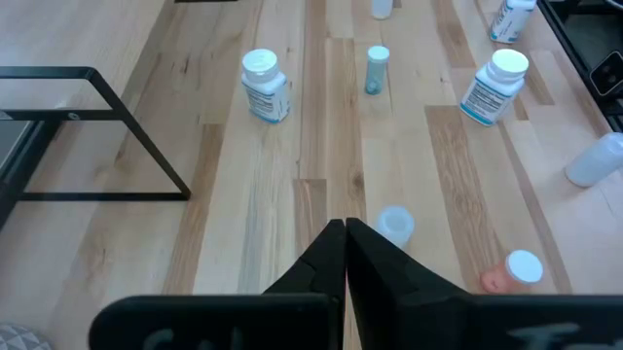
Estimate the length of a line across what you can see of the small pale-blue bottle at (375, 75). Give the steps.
True span ~ 6.5 cm
Endpoints: (374, 95), (379, 45)
Apparent span = sqrt((379 - 374)**2 + (95 - 45)**2) = 50 px
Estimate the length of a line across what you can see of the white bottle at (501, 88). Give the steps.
True span ~ 5.0 cm
Endpoints: (477, 72), (514, 98)
Apparent span = sqrt((514 - 477)**2 + (98 - 72)**2) = 45 px
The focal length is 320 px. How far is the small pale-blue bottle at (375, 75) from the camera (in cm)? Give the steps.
Depth = focal length * true span / apparent span = 320 * 6.5 / 50 = 41.6 cm
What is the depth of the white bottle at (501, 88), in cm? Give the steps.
Depth = focal length * true span / apparent span = 320 * 5.0 / 45 = 35.6 cm
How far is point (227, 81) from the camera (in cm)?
45.4
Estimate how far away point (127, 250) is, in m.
0.327
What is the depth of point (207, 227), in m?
0.340
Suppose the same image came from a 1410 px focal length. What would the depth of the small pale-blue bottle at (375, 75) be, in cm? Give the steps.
Depth = focal length * true span / apparent span = 1410 * 6.5 / 50 = 183.3 cm
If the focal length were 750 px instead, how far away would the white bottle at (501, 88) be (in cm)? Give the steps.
Depth = focal length * true span / apparent span = 750 * 5.0 / 45 = 83.3 cm
